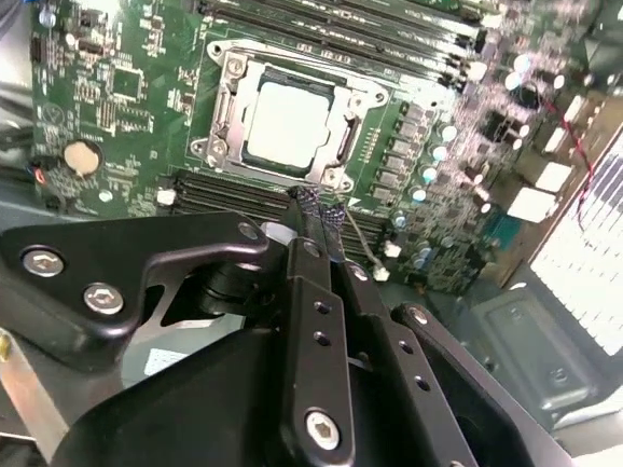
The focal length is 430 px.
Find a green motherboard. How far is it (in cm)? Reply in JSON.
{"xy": [181, 102], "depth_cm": 24.3}
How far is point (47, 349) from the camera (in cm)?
6.9
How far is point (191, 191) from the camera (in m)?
0.267
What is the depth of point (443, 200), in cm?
27.6
